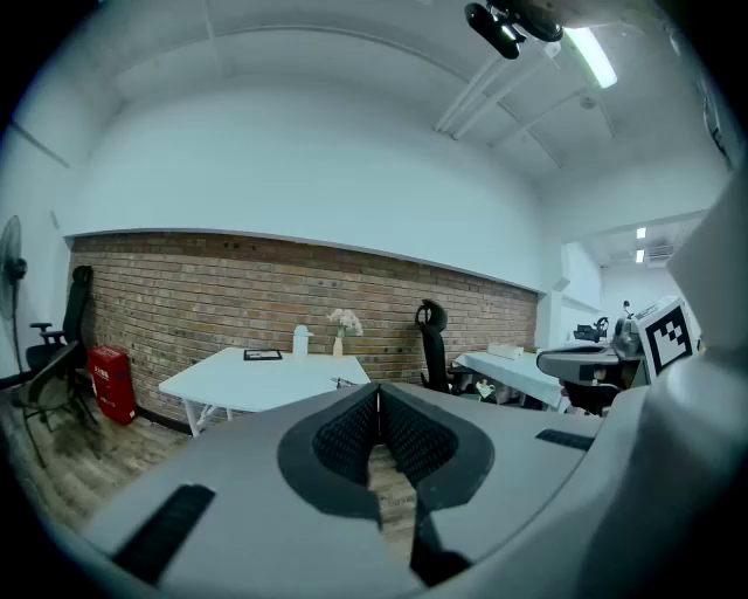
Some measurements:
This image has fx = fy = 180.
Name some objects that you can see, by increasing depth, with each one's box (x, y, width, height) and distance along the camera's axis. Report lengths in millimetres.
1. white pitcher: [292, 325, 21, 33], 906 mm
2. white box: [487, 343, 37, 16], 1158 mm

